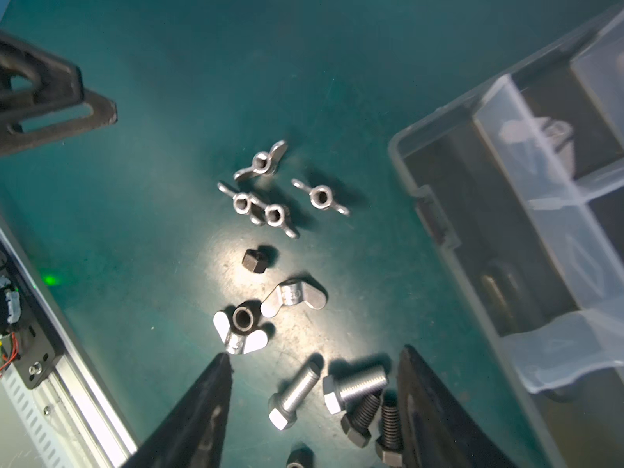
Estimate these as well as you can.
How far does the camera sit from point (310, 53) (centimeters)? 22.5
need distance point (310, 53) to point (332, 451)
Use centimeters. 32.0
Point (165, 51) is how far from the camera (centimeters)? 26.0
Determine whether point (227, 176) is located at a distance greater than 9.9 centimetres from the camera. yep
